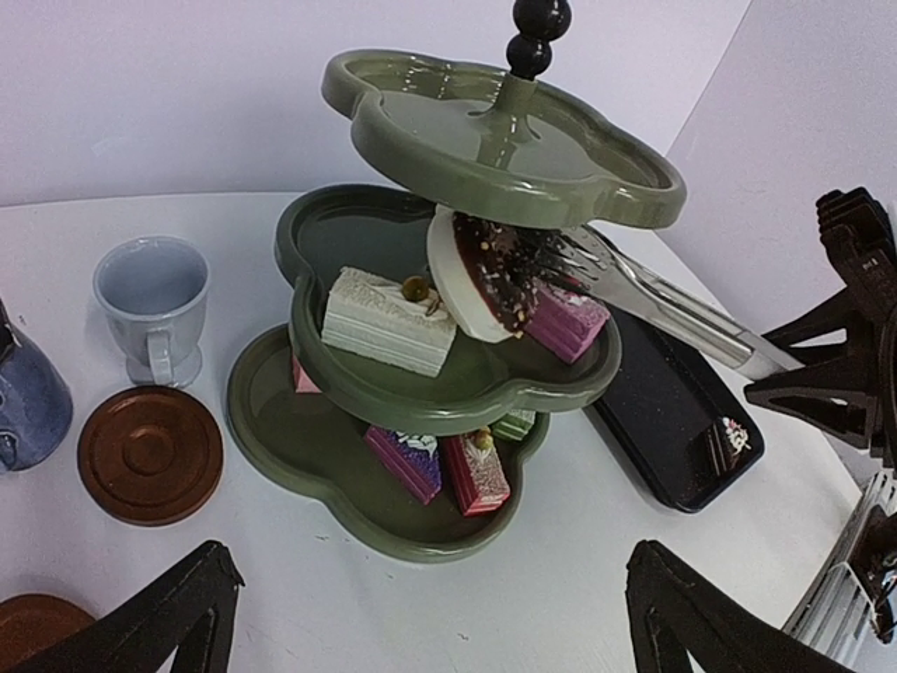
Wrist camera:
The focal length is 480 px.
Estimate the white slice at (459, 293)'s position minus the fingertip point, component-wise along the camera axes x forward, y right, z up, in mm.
(112, 10, 67)
